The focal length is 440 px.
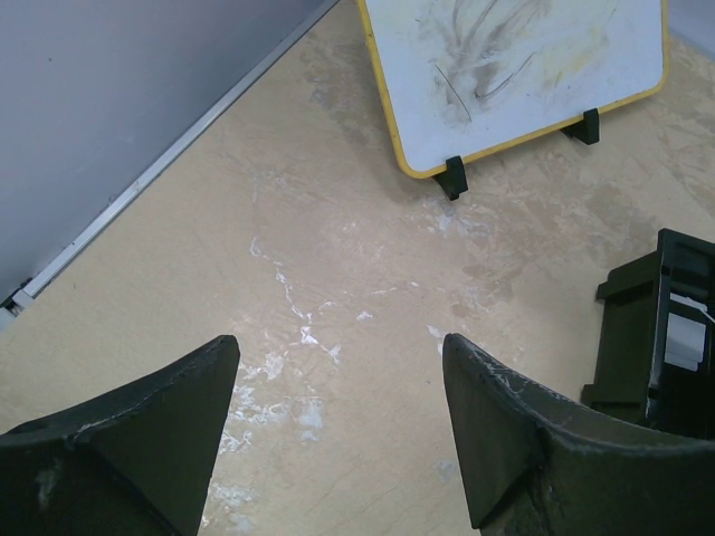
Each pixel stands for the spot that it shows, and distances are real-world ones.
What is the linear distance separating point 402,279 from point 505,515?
0.287 meters

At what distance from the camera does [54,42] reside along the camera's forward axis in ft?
0.943

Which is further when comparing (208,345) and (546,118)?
(546,118)

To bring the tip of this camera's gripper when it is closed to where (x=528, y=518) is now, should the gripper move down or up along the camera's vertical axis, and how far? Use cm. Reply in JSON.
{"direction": "down", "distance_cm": 1.8}

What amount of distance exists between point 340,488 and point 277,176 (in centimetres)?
26.1

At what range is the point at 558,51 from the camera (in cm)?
37.8

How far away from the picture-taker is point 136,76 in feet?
1.134

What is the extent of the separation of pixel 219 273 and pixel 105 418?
0.292m

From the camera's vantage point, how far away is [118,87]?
0.340m

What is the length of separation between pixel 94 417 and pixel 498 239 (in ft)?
1.179

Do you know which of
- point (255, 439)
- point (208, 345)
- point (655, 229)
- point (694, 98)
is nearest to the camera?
point (208, 345)

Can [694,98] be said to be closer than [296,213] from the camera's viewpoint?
No

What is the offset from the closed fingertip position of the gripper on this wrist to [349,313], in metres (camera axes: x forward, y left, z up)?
(0.210, 0.003, -0.009)

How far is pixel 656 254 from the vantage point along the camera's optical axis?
0.318 meters

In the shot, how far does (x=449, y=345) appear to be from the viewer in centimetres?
13.7

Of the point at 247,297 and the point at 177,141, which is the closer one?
the point at 247,297

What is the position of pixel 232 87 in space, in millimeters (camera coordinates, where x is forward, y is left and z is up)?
(419, 126, 179)

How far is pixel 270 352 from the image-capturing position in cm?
34.4

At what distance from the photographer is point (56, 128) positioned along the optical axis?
1.053 ft

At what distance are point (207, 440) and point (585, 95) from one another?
430 mm

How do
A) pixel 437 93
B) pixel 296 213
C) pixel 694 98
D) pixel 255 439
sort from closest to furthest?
pixel 255 439 < pixel 437 93 < pixel 296 213 < pixel 694 98

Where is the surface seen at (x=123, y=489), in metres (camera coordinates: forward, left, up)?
(0.075, 0.042, -0.038)

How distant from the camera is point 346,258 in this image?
37.1 centimetres

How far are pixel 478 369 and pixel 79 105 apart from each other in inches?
14.10

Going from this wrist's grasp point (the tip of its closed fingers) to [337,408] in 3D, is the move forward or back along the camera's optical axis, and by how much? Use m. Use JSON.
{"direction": "forward", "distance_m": 0.189}

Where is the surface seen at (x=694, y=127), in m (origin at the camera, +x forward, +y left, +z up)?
(0.444, -0.343, 0.149)

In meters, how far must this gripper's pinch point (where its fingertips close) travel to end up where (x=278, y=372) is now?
0.208
